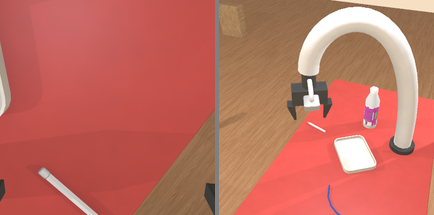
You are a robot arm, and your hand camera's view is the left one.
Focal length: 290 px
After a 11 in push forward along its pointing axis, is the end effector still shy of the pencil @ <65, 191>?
Nope
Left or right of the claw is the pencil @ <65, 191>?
left
